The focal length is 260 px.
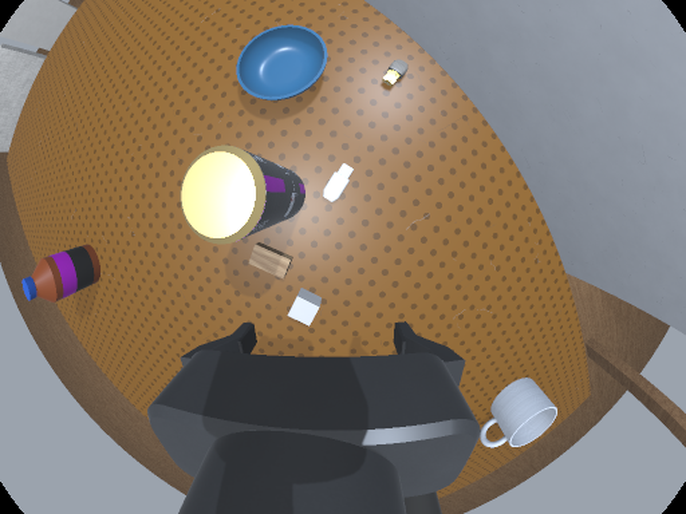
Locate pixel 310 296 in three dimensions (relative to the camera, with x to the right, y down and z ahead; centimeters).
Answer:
(-3.4, 4.1, 26.0)

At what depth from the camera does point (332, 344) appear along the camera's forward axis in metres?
0.286

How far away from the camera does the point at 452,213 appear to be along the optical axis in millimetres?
248

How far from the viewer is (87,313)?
0.293 metres

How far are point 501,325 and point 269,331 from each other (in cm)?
29.3

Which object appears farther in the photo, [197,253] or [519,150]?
[519,150]

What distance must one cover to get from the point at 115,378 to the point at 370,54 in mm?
680

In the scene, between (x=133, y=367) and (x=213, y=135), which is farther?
(x=133, y=367)

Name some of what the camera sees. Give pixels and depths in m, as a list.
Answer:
- mug (517, 411): 0.257 m
- can (237, 194): 0.116 m
- bottle (66, 275): 0.200 m
- plug (338, 182): 0.236 m
- bowl (282, 62): 0.208 m
- block (306, 307): 0.248 m

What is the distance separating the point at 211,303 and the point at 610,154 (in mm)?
712

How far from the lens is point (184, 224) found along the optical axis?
25.4cm

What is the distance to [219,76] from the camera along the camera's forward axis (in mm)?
214

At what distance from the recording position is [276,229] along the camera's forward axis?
0.255 m

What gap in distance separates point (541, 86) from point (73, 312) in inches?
41.00

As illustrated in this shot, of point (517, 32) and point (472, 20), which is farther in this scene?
point (472, 20)

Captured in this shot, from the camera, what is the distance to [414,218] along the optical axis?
251 millimetres

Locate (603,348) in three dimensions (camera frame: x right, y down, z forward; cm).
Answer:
(207.6, 73.1, 116.8)

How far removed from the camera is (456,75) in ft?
1.724
